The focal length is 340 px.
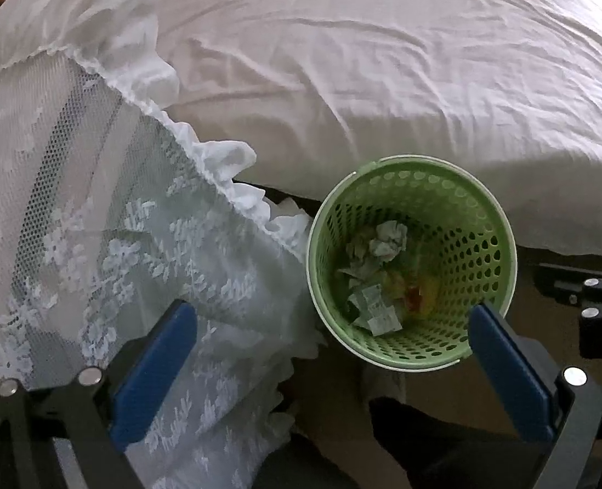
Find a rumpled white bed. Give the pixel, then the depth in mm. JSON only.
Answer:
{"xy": [392, 40], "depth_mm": 485}

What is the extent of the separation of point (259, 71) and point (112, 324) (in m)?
0.433

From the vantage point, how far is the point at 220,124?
48.4 cm

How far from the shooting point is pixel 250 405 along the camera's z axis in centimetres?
56.4

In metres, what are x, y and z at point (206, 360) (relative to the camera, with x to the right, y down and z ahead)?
(-0.108, 0.132, 0.357)

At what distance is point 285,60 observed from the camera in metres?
0.485

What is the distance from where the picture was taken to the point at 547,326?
0.800 meters

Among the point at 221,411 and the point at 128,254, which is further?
the point at 221,411

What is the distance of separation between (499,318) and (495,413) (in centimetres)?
99.0

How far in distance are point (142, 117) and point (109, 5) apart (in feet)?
0.264

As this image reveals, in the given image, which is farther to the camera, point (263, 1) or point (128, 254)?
point (263, 1)

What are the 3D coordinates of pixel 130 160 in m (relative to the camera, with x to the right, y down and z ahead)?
(-0.114, -0.052, 0.198)

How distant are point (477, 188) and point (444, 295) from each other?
241mm

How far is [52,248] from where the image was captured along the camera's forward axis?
5.93 inches

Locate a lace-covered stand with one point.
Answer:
[36, 199]

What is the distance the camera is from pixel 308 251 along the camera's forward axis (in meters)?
0.390

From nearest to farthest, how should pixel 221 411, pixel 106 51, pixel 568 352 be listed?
pixel 106 51, pixel 221 411, pixel 568 352

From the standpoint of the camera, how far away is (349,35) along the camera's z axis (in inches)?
19.37

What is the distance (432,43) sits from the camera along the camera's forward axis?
18.92 inches
